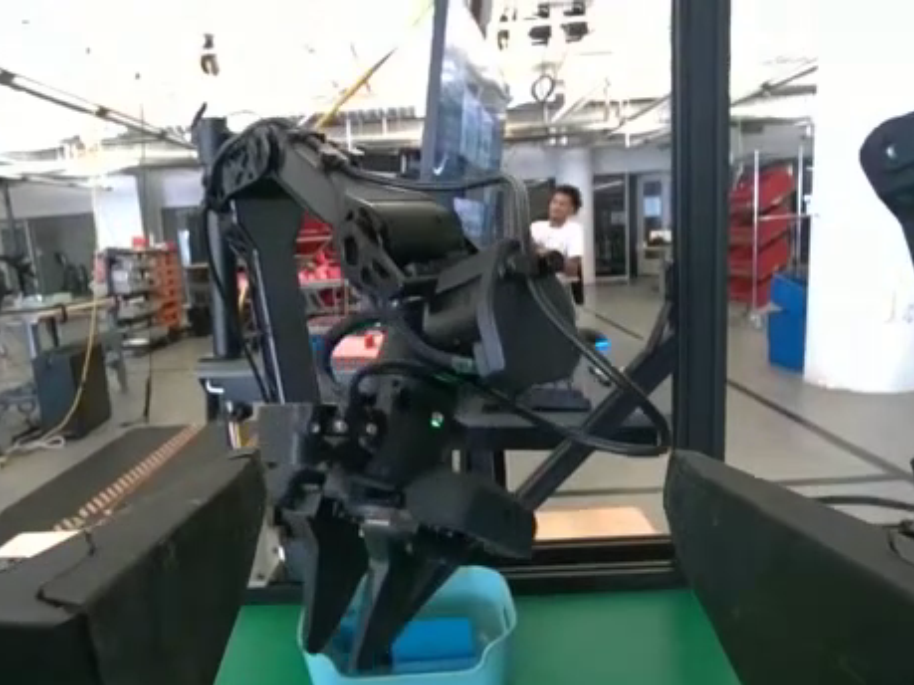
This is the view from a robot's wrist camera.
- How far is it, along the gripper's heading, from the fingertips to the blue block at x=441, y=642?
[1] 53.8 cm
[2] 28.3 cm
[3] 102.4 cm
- [2]
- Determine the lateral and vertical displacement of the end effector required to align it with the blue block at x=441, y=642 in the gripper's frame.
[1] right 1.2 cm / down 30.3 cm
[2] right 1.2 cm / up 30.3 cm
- [1]
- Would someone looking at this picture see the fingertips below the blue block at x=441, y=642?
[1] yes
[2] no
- [2]
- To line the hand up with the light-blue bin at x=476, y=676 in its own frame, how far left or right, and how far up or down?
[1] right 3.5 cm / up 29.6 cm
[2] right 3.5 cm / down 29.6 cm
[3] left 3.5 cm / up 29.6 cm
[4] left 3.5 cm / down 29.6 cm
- [2]
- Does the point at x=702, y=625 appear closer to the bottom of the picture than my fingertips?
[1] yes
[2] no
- [1]
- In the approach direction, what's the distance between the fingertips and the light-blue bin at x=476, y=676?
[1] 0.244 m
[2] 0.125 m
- [1]
